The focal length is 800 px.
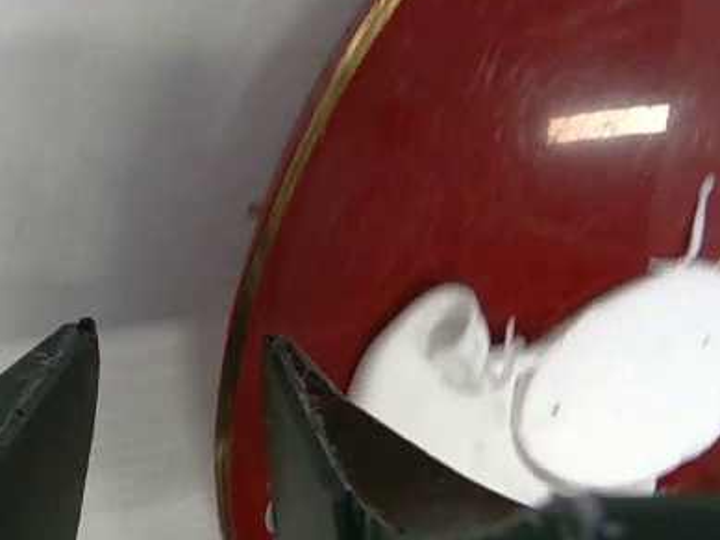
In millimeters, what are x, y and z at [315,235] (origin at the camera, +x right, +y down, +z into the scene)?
(-9, -7, 158)

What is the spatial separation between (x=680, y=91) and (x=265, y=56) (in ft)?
0.276

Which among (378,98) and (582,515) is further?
(378,98)

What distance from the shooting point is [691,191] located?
0.183m

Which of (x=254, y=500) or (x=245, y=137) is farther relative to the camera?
(x=254, y=500)

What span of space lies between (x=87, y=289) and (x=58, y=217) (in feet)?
0.054

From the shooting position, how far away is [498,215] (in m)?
0.171

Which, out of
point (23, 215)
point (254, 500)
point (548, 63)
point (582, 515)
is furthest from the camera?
point (254, 500)

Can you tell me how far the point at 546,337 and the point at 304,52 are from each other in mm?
87

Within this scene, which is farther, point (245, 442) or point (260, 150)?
point (245, 442)

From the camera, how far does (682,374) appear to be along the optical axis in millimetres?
208

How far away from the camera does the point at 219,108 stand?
142 mm

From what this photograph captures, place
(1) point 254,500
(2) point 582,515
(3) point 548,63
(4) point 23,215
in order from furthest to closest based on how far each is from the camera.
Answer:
(1) point 254,500
(3) point 548,63
(4) point 23,215
(2) point 582,515

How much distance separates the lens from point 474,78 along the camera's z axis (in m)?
0.155

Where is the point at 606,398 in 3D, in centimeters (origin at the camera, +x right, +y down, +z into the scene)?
(5.6, 3.0, 20.4)

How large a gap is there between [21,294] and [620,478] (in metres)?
0.155

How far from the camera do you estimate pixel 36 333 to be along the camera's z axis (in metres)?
0.150

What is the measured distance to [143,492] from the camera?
17.7 centimetres

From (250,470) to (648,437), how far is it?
0.101m

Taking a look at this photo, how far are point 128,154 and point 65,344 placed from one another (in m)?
0.037

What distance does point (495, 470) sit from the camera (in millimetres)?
203

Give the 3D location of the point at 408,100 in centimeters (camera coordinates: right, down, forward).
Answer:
(0.8, -3.1, 15.2)

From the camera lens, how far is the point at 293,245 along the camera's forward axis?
6.20 inches
